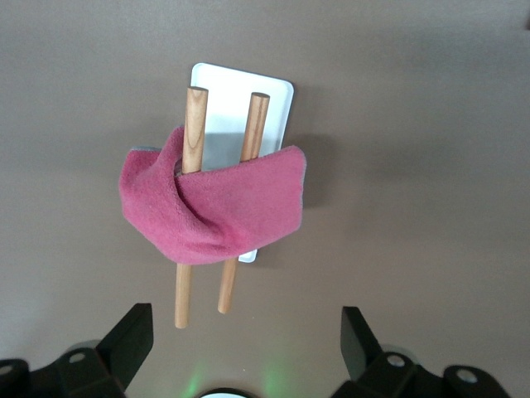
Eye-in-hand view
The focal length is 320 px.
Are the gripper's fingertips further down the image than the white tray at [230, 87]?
yes

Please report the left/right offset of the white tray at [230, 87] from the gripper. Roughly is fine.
29 millimeters to the left

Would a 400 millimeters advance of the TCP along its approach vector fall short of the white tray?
no

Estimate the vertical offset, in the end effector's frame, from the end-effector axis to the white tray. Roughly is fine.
167 millimeters up

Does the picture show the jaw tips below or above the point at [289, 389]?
above

